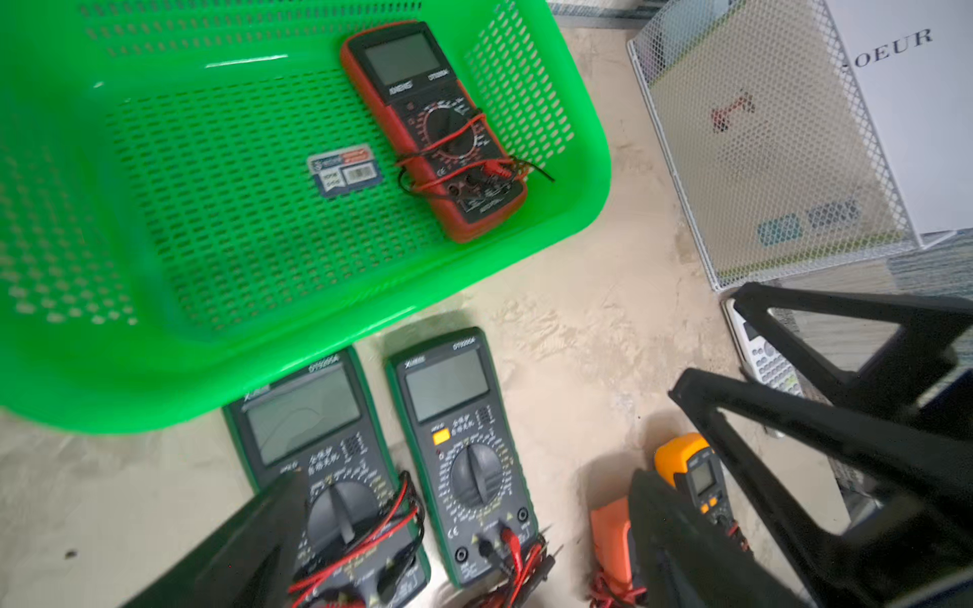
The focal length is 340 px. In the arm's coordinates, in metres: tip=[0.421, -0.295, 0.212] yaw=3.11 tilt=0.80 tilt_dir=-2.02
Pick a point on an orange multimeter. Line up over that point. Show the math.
Orange multimeter: at (457, 163)
Where the gripper would land: (381, 423)
Gap right in the picture ~ 0.043 m
Gap up in the picture ~ 0.192 m
Picture right, in the arm's axes = (cos(yaw), sin(yaw)) = (cos(3.11), sin(3.11)) = (-1.000, 0.032)
Picture up, in the arm's axes = (-sin(yaw), cos(yaw)) = (-0.032, -1.000)
Move = gap right * picture right + gap up * picture up = 0.043 * (-1.000, 0.032) + 0.192 * (-0.032, -1.000) = (-0.049, -0.191) m
Goal = tip + move = (0.421, -0.295) + (-0.049, -0.191) = (0.372, -0.486) m
Length of the move = sqrt((-0.049)**2 + (-0.191)**2) = 0.197 m
Lined up already (within 0.02 m)? 0.197 >= 0.02, so no
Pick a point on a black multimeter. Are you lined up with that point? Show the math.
Black multimeter: at (441, 376)
Where the gripper would land: (381, 423)
Gap right in the picture ~ 0.039 m
Gap up in the picture ~ 0.033 m
Picture right, in the arm's axes = (cos(yaw), sin(yaw)) = (cos(3.11), sin(3.11)) = (-1.000, 0.032)
Picture up, in the arm's axes = (-sin(yaw), cos(yaw)) = (-0.032, -1.000)
Move = gap right * picture right + gap up * picture up = 0.039 * (-1.000, 0.032) + 0.033 * (-0.032, -1.000) = (-0.040, -0.032) m
Goal = tip + move = (0.421, -0.295) + (-0.040, -0.032) = (0.381, -0.327) m
Length of the move = sqrt((-0.040)**2 + (-0.032)**2) = 0.051 m
Lined up (within 0.02 m)? 0.051 >= 0.02, so no
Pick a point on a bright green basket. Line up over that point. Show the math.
Bright green basket: at (187, 273)
Where the gripper would land: (381, 423)
Gap right in the picture ~ -0.134 m
Gap up in the picture ~ 0.097 m
Picture right, in the arm's axes = (cos(yaw), sin(yaw)) = (cos(3.11), sin(3.11)) = (-1.000, 0.032)
Picture up, in the arm's axes = (-sin(yaw), cos(yaw)) = (-0.032, -1.000)
Move = gap right * picture right + gap up * picture up = -0.134 * (-1.000, 0.032) + 0.097 * (-0.032, -1.000) = (0.131, -0.101) m
Goal = tip + move = (0.421, -0.295) + (0.131, -0.101) = (0.552, -0.396) m
Length of the move = sqrt(0.131**2 + (-0.101)**2) = 0.165 m
Lined up already (within 0.02 m)? 0.165 >= 0.02, so no
